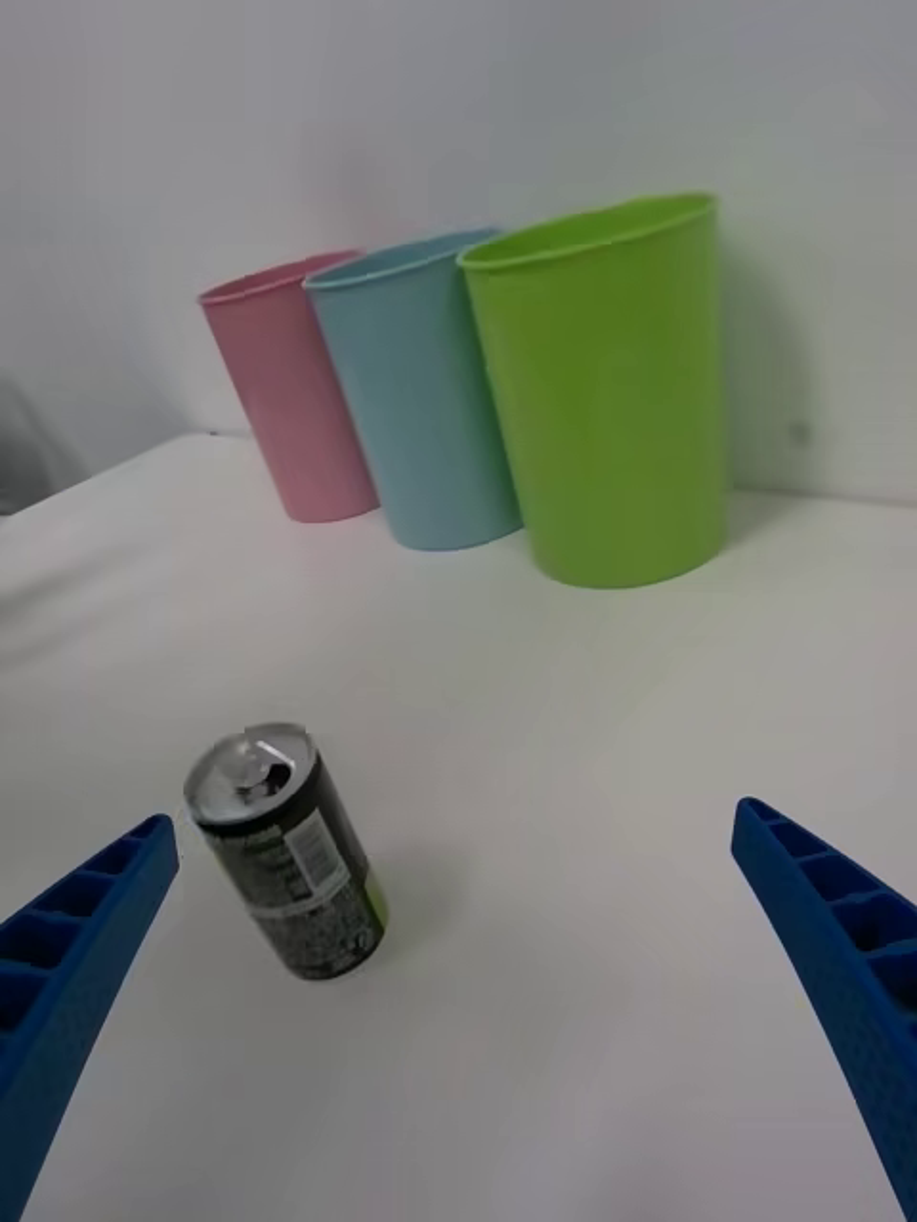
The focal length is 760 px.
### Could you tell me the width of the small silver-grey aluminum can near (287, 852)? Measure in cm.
Approximately 5.0 cm

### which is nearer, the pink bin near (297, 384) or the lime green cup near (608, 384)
The lime green cup

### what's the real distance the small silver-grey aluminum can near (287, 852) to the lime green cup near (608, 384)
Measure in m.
Approximately 0.321 m

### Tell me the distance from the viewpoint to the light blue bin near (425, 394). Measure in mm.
Approximately 560 mm

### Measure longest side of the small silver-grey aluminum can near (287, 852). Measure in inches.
Approximately 4.4 in

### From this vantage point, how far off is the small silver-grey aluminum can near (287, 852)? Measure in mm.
Approximately 278 mm

